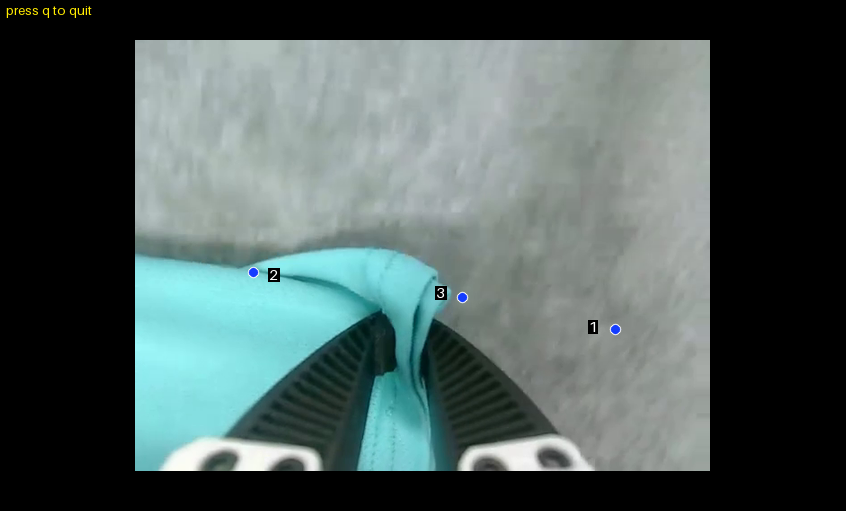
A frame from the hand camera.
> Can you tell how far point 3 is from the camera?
about 13.7 cm
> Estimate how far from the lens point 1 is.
about 14.6 cm
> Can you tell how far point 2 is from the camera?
about 12.3 cm
